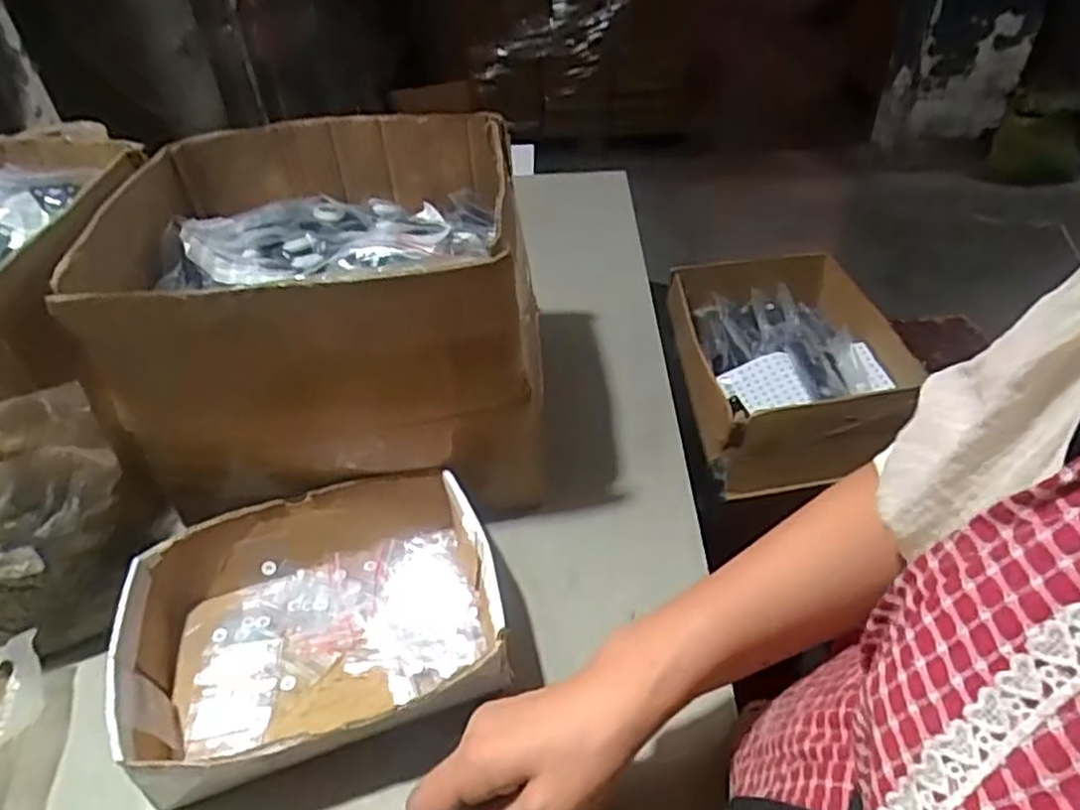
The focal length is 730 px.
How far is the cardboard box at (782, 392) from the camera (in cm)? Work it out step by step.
Edges: (683, 374), (928, 374)
Real size ≈ 33.2 cm
Size in the image = 928 − 683 = 245 px
Distance = focal length × real size / size in the image = 730 × 33.2 / 245 = 98.9 cm
